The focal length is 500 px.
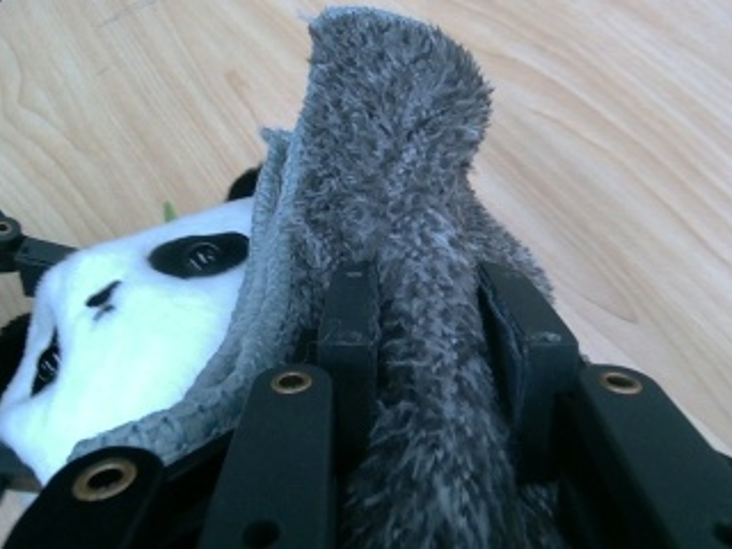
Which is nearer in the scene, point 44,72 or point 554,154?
point 554,154

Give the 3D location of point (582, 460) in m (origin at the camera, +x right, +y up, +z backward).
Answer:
(0.028, -0.024, -0.062)

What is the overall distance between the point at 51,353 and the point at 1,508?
137 millimetres

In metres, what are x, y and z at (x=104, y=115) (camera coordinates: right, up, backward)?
(-0.149, 0.091, -0.287)

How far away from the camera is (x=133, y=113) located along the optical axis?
0.934 ft

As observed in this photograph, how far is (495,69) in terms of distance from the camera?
0.857ft

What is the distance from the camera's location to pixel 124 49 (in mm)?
304

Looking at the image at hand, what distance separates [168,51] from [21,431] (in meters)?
0.246

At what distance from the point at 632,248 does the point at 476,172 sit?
79 millimetres

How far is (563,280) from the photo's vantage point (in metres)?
0.215

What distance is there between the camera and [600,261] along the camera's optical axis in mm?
216

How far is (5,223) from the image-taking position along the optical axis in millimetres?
161

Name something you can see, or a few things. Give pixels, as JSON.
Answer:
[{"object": "grey cloth", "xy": [394, 149]}]

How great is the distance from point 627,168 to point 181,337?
212 mm

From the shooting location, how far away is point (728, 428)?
18.5cm

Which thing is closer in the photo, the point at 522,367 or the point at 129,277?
the point at 522,367

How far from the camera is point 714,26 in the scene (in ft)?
0.826

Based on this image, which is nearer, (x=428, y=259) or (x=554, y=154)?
(x=428, y=259)
